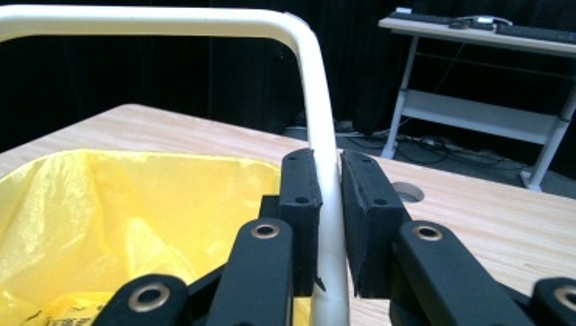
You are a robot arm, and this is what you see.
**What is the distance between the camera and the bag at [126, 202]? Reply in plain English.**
Close to 226mm.

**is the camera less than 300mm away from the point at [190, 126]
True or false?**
false

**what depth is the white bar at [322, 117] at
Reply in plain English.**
Somewhere near 100mm.

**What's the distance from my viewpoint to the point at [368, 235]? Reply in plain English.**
That's 72mm.

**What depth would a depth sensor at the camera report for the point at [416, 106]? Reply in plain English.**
The depth is 1769mm.

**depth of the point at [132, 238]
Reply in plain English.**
It's roughly 228mm from the lens.

